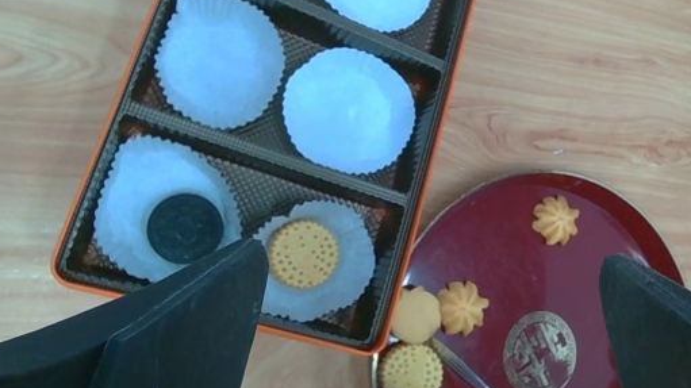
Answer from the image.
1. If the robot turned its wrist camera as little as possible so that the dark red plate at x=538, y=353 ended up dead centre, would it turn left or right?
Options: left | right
right
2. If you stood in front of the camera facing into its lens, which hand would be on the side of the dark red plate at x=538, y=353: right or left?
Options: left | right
left
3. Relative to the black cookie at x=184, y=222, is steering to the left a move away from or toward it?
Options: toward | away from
toward
